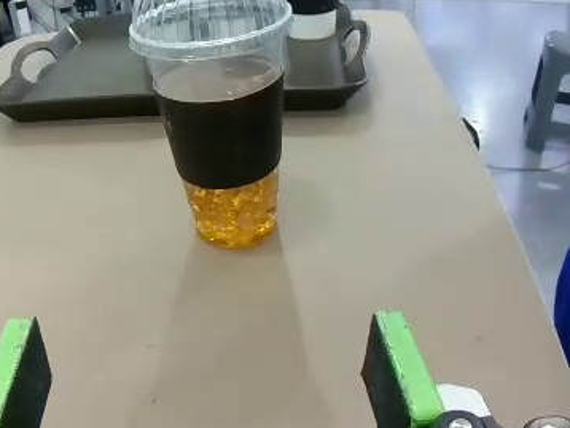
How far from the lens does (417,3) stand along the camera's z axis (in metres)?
3.756

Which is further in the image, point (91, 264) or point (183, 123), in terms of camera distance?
point (91, 264)

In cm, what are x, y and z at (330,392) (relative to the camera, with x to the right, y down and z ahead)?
(2.4, 8.8, 27.8)

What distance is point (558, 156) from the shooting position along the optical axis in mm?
2052

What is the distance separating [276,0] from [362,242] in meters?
0.164

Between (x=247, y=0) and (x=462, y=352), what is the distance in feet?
0.706

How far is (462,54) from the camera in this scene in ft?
9.600

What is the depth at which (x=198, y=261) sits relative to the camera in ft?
1.194

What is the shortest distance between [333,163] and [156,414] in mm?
253

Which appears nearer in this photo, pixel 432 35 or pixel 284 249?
pixel 284 249

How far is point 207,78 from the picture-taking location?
288 millimetres

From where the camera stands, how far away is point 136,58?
65.6 centimetres

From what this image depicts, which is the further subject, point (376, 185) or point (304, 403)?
point (376, 185)

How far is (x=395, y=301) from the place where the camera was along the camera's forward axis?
32.9 cm

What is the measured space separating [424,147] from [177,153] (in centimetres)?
22.6

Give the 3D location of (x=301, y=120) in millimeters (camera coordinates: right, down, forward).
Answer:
(16, -84, 515)

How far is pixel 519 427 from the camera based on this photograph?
252mm
